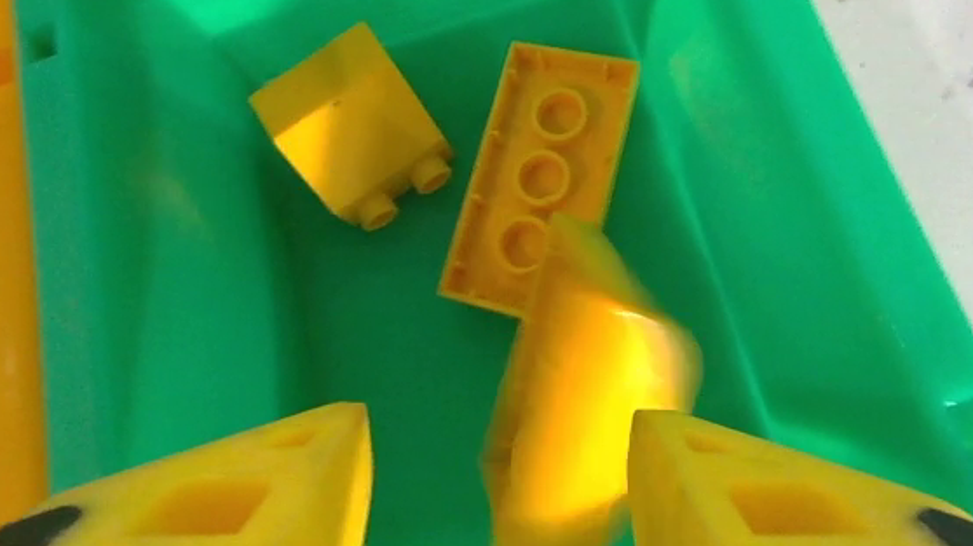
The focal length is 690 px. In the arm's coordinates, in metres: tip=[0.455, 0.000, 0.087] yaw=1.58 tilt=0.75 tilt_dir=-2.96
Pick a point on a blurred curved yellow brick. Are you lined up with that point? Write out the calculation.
Blurred curved yellow brick: pixel (586, 436)
Spot straight below the gripper: (522, 434)
Error right in the picture ≈ 0.010 m
Error up in the picture ≈ 0.000 m
Picture right, in the arm's axes = (cos(yaw), sin(yaw)) = (cos(1.58), sin(1.58)) = (-0.009, 1.000)
Picture up, in the arm's axes = (-sin(yaw), cos(yaw)) = (-1.000, -0.009)
Move = error right × picture right + error up × picture up = 0.010 × (-0.009, 1.000) + 0.000 × (-1.000, -0.009) = (0.000, 0.010) m
Goal = tip + move = (0.455, 0.000) + (0.000, 0.010) = (0.455, 0.010) m
Distance to move = √(0.000² + 0.010²) = 0.010 m
Lined up (within 0.02 m)? 0.010 < 0.02, so yes
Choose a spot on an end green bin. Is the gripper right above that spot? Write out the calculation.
End green bin: pixel (776, 103)
Spot straight below the gripper: (522, 434)
Error right in the picture ≈ 0.039 m
Error up in the picture ≈ 0.047 m
Picture right, in the arm's axes = (cos(yaw), sin(yaw)) = (cos(1.58), sin(1.58)) = (-0.009, 1.000)
Picture up, in the arm's axes = (-sin(yaw), cos(yaw)) = (-1.000, -0.009)
Move = error right × picture right + error up × picture up = 0.039 × (-0.009, 1.000) + 0.047 × (-1.000, -0.009) = (-0.047, 0.039) m
Goal = tip + move = (0.455, 0.000) + (-0.047, 0.039) = (0.408, 0.039) m
Distance to move = √((-0.047)² + 0.039²) = 0.061 m
Lined up (within 0.02 m)? 0.061 ≥ 0.02, so no
